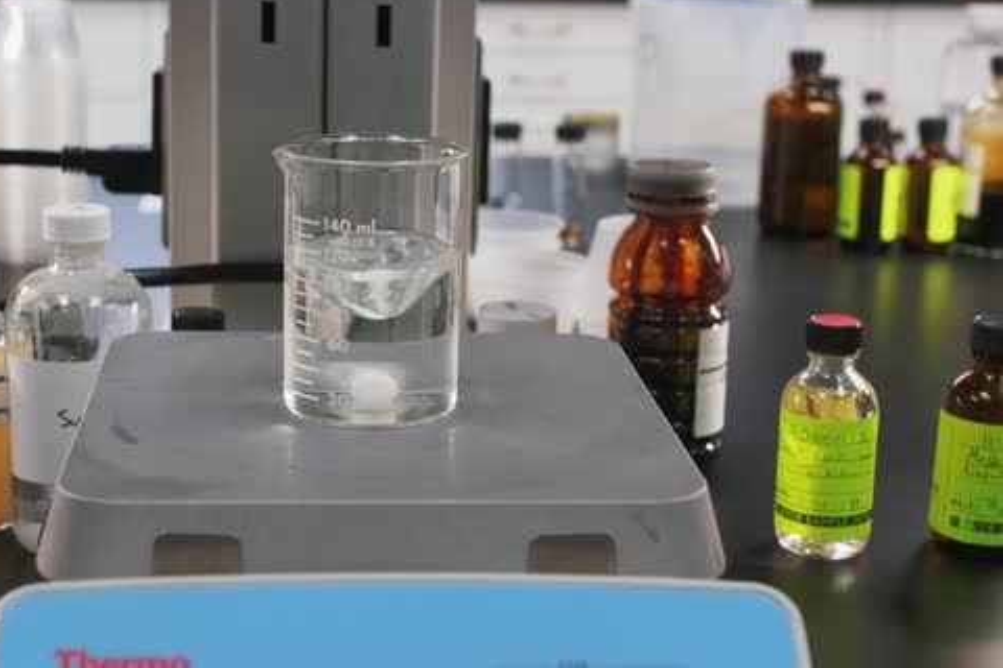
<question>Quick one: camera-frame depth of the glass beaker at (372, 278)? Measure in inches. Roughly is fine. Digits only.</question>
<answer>33</answer>
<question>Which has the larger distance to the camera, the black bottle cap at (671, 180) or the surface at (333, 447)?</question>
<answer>black bottle cap at (671, 180)</answer>
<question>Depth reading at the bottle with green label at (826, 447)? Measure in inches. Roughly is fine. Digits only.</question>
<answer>37</answer>
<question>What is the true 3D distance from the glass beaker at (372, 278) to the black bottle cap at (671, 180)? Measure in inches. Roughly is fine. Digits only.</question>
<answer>9</answer>
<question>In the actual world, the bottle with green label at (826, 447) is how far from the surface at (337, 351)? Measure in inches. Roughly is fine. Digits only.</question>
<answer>8</answer>
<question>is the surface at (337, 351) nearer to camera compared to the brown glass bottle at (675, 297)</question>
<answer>Yes</answer>
